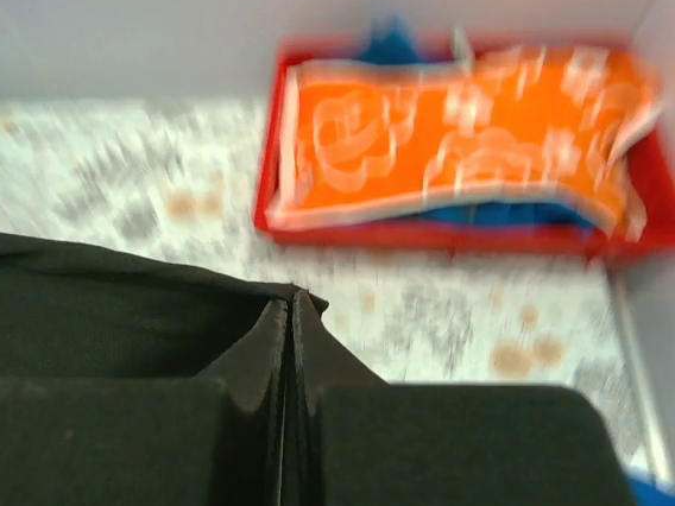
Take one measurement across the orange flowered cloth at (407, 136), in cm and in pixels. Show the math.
True span ≈ 40.3 cm
Edge pixels: (280, 134), (634, 142)
Span in pixels = √((634 − 280)² + (142 − 134)²) = 354 px
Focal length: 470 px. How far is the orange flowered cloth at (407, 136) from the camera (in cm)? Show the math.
Depth = focal length × true span / span in pixels = 470 × 40.3 / 354 = 53.5 cm
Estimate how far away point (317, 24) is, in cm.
59.9
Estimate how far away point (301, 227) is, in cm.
49.8
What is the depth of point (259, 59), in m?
0.65
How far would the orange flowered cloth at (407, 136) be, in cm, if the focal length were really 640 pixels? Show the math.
Depth = focal length × true span / span in pixels = 640 × 40.3 / 354 = 72.9 cm
